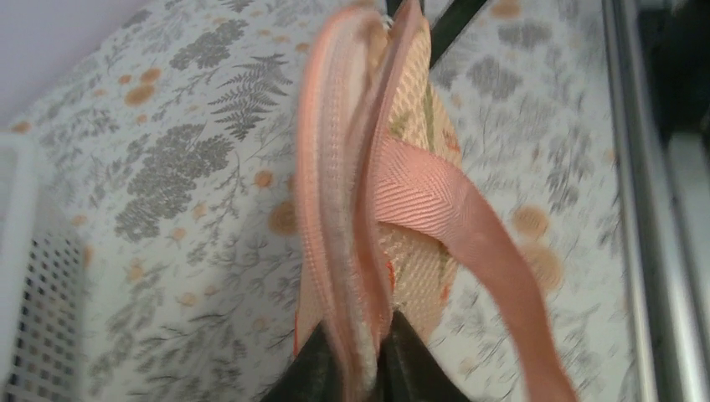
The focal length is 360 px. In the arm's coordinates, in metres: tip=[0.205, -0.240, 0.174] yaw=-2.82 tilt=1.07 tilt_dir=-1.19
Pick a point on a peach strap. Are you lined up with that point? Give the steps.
Peach strap: at (429, 201)
Going straight down, the gripper lands at: (363, 331)
Offset right in the picture ≈ 0.023 m
Offset up in the picture ≈ 0.043 m
Picture right, in the arm's axes = (cos(yaw), sin(yaw)) = (cos(-2.82), sin(-2.82)) = (-0.949, -0.316)
Picture up, in the arm's axes = (-sin(yaw), cos(yaw)) = (0.316, -0.949)
Move = offset right * picture right + offset up * picture up = 0.023 * (-0.949, -0.316) + 0.043 * (0.316, -0.949) = (-0.008, -0.048) m
New position = tip + move = (0.205, -0.240) + (-0.008, -0.048) = (0.197, -0.288) m
Distance to move = sqrt((-0.008)^2 + (-0.048)^2) = 0.049 m
Lined up (within 0.02 m)? 0.049 >= 0.02, so no
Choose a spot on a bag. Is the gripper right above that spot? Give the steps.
Bag: at (398, 219)
Going straight down, the gripper lands at: (363, 331)
Offset right in the picture ≈ 0.012 m
Offset up in the picture ≈ 0.033 m
Picture right, in the arm's axes = (cos(yaw), sin(yaw)) = (cos(-2.82), sin(-2.82)) = (-0.949, -0.316)
Picture up, in the arm's axes = (-sin(yaw), cos(yaw)) = (0.316, -0.949)
Move = offset right * picture right + offset up * picture up = 0.012 * (-0.949, -0.316) + 0.033 * (0.316, -0.949) = (-0.001, -0.035) m
New position = tip + move = (0.205, -0.240) + (-0.001, -0.035) = (0.204, -0.275) m
Distance to move = sqrt((-0.001)^2 + (-0.035)^2) = 0.035 m
Lined up (within 0.02 m)? 0.035 >= 0.02, so no
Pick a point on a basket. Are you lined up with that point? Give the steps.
Basket: at (25, 368)
Going straight down, the gripper lands at: (363, 331)
Offset right in the picture ≈ -0.211 m
Offset up in the picture ≈ 0.018 m (as if seen from straight overhead; perspective puts the point's pixel below the landing spot)
Picture right, in the arm's axes = (cos(yaw), sin(yaw)) = (cos(-2.82), sin(-2.82)) = (-0.949, -0.316)
Picture up, in the arm's axes = (-sin(yaw), cos(yaw)) = (0.316, -0.949)
Move = offset right * picture right + offset up * picture up = -0.211 * (-0.949, -0.316) + 0.018 * (0.316, -0.949) = (0.206, 0.050) m
New position = tip + move = (0.205, -0.240) + (0.206, 0.050) = (0.411, -0.190) m
Distance to move = sqrt(0.206^2 + 0.050^2) = 0.212 m
Lined up (within 0.02 m)? 0.212 >= 0.02, so no
